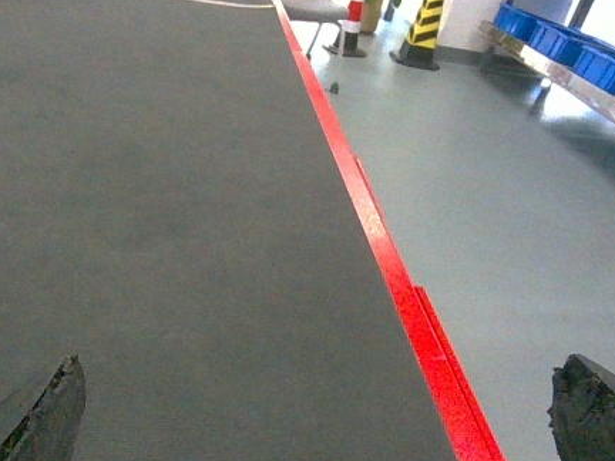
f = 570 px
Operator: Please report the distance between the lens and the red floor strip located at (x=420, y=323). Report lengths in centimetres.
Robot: 50.4 centimetres
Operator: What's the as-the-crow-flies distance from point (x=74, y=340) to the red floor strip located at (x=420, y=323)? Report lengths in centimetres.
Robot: 28.8 centimetres
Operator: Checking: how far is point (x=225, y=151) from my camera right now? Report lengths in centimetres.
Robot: 71.4 centimetres
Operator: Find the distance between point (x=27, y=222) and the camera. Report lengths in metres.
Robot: 0.500 metres
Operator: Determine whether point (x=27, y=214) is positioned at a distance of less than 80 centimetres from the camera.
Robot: yes
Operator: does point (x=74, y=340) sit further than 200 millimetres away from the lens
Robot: yes
